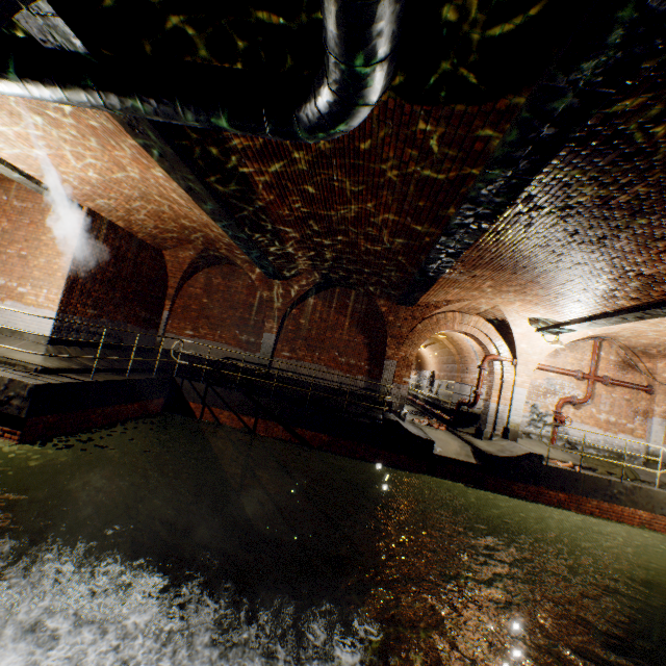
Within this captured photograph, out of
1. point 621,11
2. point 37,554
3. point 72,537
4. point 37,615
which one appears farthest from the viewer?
point 72,537

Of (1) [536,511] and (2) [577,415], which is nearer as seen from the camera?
(1) [536,511]

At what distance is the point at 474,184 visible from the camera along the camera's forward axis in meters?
4.41

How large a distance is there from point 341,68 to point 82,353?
10.6 meters

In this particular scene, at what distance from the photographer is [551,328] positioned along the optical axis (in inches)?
434

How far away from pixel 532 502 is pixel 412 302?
23.8 feet

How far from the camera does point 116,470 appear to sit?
9.57 metres

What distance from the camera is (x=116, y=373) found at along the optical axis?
9688 mm

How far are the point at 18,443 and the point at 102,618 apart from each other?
4.46m

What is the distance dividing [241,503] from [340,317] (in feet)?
24.8

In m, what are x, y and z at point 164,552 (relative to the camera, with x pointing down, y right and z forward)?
(6.47, -4.96, 9.83)

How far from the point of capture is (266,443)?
1113 centimetres

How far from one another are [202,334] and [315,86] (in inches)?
481

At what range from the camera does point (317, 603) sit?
9.26 meters

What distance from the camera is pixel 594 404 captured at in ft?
41.6

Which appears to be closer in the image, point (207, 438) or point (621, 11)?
point (621, 11)

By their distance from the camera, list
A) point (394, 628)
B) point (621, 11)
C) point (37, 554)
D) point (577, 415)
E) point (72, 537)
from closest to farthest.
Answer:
point (621, 11), point (37, 554), point (72, 537), point (394, 628), point (577, 415)

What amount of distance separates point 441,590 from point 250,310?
11729mm

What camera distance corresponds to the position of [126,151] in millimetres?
6219

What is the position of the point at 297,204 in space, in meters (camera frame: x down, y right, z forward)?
(-2.71, -0.76, 7.03)

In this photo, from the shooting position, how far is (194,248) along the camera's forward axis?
40.7 ft

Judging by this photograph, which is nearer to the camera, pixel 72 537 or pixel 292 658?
pixel 292 658

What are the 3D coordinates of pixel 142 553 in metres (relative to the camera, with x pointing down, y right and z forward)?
(6.35, -5.51, 9.60)
